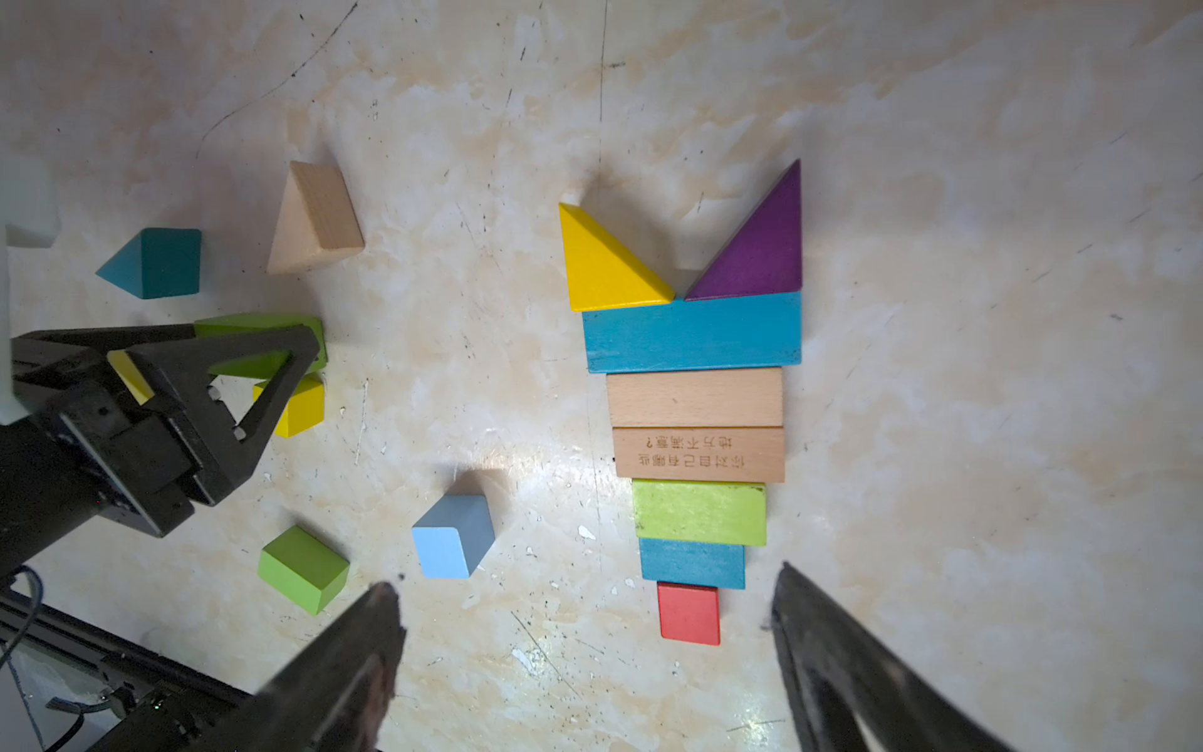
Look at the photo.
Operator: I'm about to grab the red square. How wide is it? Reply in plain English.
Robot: I'd put it at 30mm.
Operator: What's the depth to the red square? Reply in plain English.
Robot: It's 213mm away.
